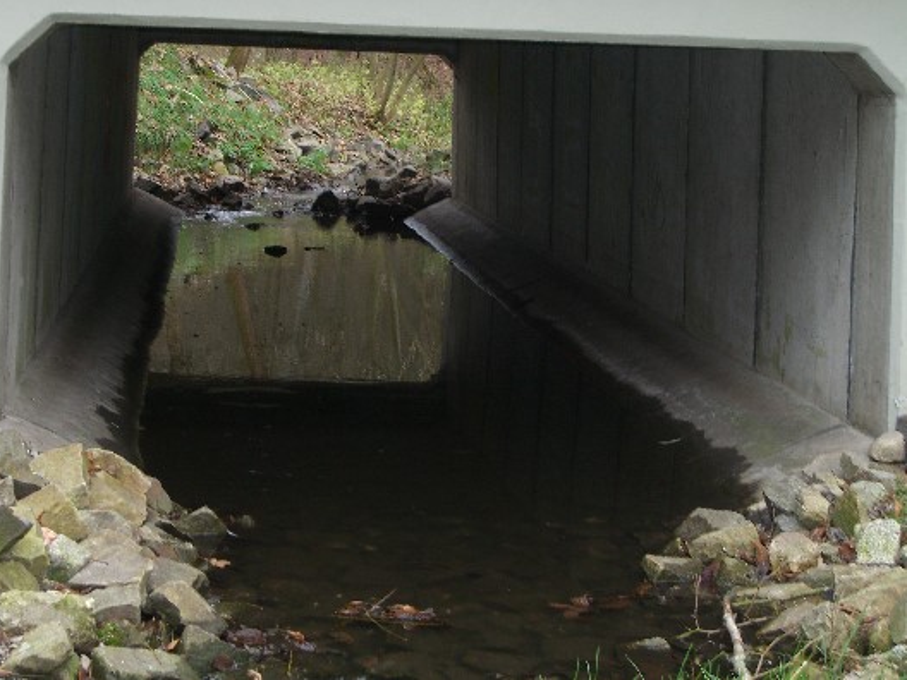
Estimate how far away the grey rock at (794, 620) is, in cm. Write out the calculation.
Edges: (766, 636), (815, 599)
Actual size ≈ 21.0 cm
Apparent size = √((815 - 766)² + (636 - 599)²) = 61 px
Focal length ≈ 1960 px
Depth = focal length · actual size / apparent size = 1960 · 21.0 / 61 = 674.8 cm
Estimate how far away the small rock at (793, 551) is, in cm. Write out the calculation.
Edges: (767, 553), (820, 553)
Actual size ≈ 21.8 cm
Apparent size = 820 - 767 = 53 px
Depth = focal length · actual size / apparent size = 1960 · 21.8 / 53 = 806.2 cm
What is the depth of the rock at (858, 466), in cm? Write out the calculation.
Edges: (839, 467), (870, 467)
Actual size ≈ 14.7 cm
Apparent size = 870 - 839 = 31 px
Depth = focal length · actual size / apparent size = 1960 · 14.7 / 31 = 929.4 cm
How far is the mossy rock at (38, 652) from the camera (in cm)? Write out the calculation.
Edges: (4, 668), (68, 630)
Actual size ≈ 23.3 cm
Apparent size = √((68 - 4)² + (668 - 630)²) = 74 px
Depth = focal length · actual size / apparent size = 1960 · 23.3 / 74 = 617.1 cm
